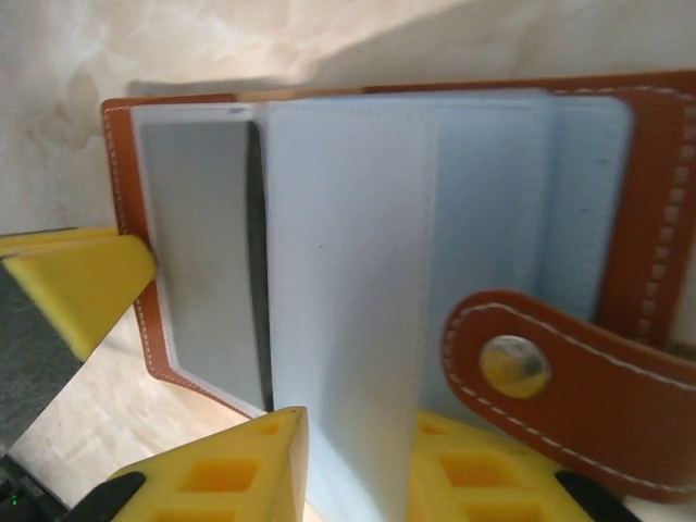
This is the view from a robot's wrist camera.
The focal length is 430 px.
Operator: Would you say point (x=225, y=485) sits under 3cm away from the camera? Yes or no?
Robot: no
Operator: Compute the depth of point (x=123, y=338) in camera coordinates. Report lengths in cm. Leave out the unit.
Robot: 20.2
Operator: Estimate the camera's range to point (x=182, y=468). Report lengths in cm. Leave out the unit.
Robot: 6.6
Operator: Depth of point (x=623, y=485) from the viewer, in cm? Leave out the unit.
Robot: 6.1
